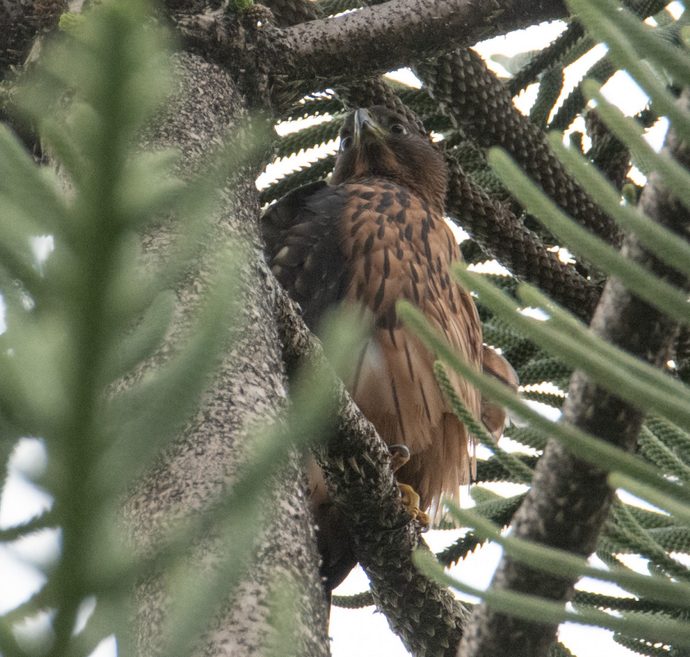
Question: How far off is pixel (179, 133) from the bird located at (368, 278)? Answer in m.
Answer: roughly 0.356 m

Question: Of pixel (59, 451) and the bird, is the latter farther from the camera? Reply YES or NO.
Answer: YES

Question: in the picture how much farther away pixel (474, 80) is than pixel (179, 133)
Answer in m.
Answer: Approximately 0.238 m.

Question: How much distance separates the camera from pixel (215, 43)? Answer in m.
Answer: Close to 0.946 m.

Question: In three-dimensional space, how far apart are pixel (59, 451) and pixel (474, 80)? Answer in m.
Answer: Best guess: 0.648 m.

